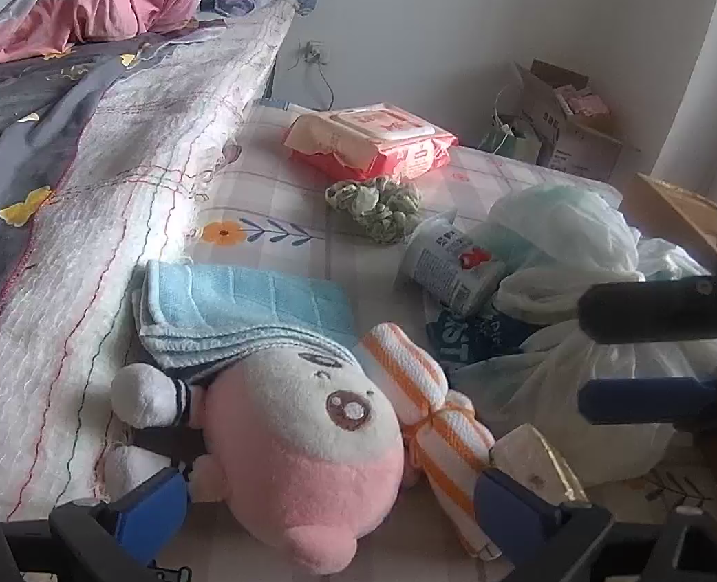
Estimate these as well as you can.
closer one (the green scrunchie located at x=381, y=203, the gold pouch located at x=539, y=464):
The gold pouch
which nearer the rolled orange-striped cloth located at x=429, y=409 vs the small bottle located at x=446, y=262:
The rolled orange-striped cloth
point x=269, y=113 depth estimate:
62.8 cm
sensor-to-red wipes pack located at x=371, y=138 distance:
49.6 cm
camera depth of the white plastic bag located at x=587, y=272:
29.5 cm
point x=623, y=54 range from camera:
165.2 cm
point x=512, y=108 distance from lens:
193.6 cm
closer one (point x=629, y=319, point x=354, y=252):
Point x=629, y=319
